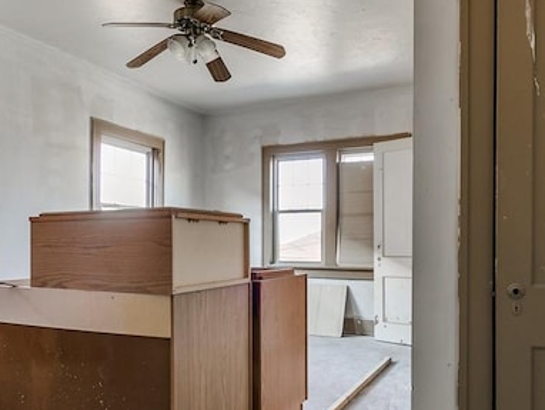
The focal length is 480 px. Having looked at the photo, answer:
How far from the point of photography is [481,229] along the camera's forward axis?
67.6 inches

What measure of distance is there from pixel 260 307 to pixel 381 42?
288 cm

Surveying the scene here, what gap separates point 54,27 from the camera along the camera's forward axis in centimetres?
390

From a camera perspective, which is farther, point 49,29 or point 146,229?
point 49,29

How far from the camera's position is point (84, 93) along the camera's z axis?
4.64 meters

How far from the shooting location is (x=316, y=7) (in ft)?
11.8

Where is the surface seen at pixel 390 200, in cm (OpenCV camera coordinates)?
(126, -3, 517)

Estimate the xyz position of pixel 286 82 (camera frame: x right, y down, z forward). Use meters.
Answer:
(0.15, -1.30, 5.30)

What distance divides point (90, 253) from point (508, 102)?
64.5 inches

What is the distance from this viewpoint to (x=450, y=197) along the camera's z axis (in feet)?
5.82

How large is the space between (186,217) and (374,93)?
14.1ft

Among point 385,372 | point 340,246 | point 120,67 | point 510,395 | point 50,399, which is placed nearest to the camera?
point 510,395

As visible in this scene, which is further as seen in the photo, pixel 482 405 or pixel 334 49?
pixel 334 49

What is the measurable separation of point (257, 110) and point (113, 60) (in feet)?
6.83

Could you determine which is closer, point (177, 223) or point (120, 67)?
point (177, 223)

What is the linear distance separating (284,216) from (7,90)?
3.34 meters

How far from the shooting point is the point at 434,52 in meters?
1.83

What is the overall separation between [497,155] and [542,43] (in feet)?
1.30

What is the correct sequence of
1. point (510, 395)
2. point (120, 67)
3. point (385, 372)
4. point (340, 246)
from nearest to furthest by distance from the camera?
point (510, 395), point (385, 372), point (120, 67), point (340, 246)

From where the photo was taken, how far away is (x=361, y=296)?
5.52m

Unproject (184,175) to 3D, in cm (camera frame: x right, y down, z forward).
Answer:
(-110, -36, 612)

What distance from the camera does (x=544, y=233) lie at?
64.7 inches

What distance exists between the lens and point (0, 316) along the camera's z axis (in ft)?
6.71
